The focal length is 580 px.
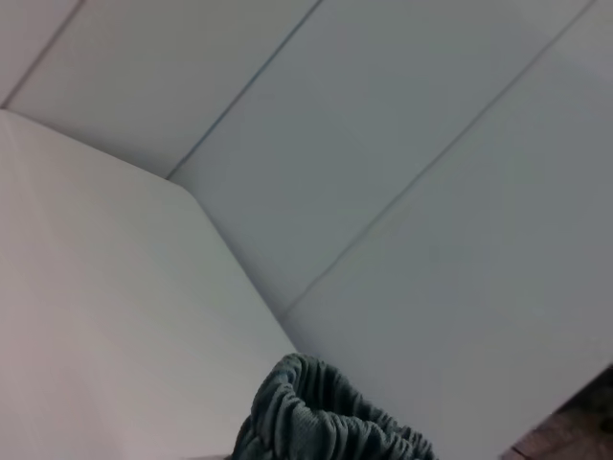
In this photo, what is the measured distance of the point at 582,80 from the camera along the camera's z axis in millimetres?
791

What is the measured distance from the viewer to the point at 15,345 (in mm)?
513

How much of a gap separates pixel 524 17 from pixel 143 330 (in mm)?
667

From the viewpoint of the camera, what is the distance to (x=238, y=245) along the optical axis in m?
1.045

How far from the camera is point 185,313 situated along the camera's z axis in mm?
763

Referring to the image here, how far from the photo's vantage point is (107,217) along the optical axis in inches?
32.27

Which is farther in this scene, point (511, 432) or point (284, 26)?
point (284, 26)

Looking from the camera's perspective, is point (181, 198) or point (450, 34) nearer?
point (450, 34)

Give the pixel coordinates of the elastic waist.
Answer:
[326,422]

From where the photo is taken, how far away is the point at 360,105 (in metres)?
0.948

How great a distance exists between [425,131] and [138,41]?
1.468 feet

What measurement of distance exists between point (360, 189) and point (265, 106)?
0.793 feet

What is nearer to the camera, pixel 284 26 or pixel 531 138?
pixel 531 138

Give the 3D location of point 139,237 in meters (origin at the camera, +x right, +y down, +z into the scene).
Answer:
(-0.230, 0.007, 0.838)

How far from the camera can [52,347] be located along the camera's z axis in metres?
0.542

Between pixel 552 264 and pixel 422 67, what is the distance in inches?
13.76

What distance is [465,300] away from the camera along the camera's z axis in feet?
2.741

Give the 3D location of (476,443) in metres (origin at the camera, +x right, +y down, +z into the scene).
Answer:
(0.242, 0.289, 0.808)
